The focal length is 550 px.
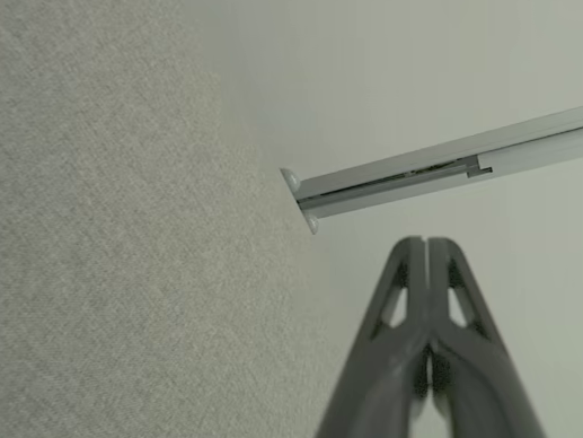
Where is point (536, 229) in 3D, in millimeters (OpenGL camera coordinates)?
(348, -17, -742)

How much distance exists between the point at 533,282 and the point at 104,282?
70.2 centimetres

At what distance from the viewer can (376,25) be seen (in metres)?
0.639

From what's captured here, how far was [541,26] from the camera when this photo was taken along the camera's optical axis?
59.5 centimetres

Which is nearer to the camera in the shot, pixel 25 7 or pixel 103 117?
pixel 25 7

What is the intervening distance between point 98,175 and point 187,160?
0.261 feet

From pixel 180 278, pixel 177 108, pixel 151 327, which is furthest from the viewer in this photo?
pixel 177 108

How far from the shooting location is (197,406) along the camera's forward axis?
0.926 ft

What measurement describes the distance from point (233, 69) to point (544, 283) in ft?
1.763

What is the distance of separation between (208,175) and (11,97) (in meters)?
0.135

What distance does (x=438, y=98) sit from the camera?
67.0 centimetres

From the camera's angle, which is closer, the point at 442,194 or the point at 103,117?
the point at 103,117

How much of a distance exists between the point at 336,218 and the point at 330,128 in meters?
0.137

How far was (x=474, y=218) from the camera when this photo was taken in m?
0.751

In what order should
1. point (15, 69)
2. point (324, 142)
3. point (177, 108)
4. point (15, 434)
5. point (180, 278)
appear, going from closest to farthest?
point (15, 434) → point (15, 69) → point (180, 278) → point (177, 108) → point (324, 142)

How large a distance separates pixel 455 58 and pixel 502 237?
27.5 centimetres

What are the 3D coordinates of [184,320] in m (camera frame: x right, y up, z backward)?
(-0.050, -0.050, -0.291)

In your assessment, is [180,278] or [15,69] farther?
[180,278]

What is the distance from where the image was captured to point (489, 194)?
2.383ft

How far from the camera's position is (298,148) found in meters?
0.747

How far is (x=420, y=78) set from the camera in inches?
26.01

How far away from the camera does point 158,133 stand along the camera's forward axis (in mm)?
321

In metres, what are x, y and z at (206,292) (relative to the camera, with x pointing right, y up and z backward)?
(-0.043, -0.040, -0.316)
